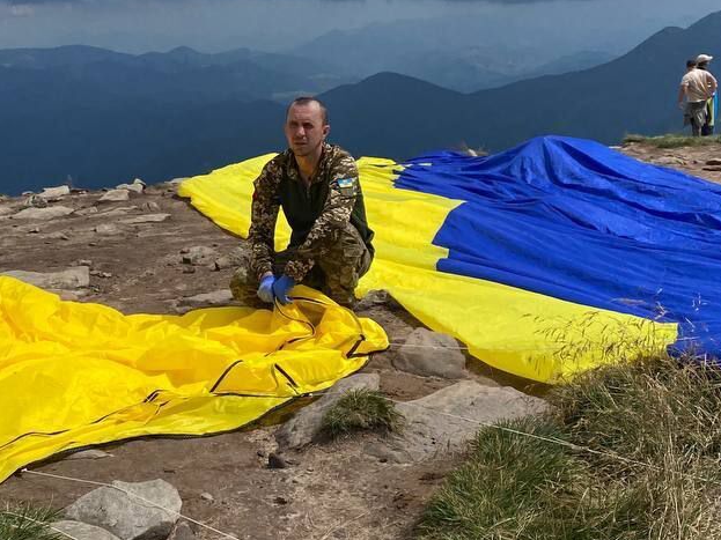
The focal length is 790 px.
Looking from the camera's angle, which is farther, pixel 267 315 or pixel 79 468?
pixel 267 315

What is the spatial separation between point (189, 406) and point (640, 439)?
2.94 meters

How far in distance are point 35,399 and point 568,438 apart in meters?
3.44

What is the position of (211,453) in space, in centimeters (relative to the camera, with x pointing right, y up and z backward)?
(-100, -120, -525)

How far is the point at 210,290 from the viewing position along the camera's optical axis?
28.5ft

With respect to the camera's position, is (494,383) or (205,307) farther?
(205,307)

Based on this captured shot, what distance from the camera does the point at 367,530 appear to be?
14.4ft

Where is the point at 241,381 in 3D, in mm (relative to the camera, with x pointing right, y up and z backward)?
(-886, -800, -5783)

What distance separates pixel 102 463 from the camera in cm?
499

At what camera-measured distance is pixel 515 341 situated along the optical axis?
654 centimetres

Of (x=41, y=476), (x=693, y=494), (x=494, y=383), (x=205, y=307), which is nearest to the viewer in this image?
(x=693, y=494)

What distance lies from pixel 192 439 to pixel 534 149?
9.28m

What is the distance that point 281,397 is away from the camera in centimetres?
577

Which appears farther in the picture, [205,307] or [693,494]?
[205,307]

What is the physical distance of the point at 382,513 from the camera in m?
4.53

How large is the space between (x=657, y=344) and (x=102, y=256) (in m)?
7.28

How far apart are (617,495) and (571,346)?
219 centimetres

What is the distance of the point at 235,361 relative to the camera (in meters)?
5.94

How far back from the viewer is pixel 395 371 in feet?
21.5

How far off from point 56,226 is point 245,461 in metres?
8.55

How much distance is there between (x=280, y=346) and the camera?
6.35 m

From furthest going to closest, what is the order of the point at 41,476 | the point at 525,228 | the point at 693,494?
1. the point at 525,228
2. the point at 41,476
3. the point at 693,494

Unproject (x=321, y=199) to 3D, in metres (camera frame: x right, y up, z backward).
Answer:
(-0.38, 0.65, -7.15)
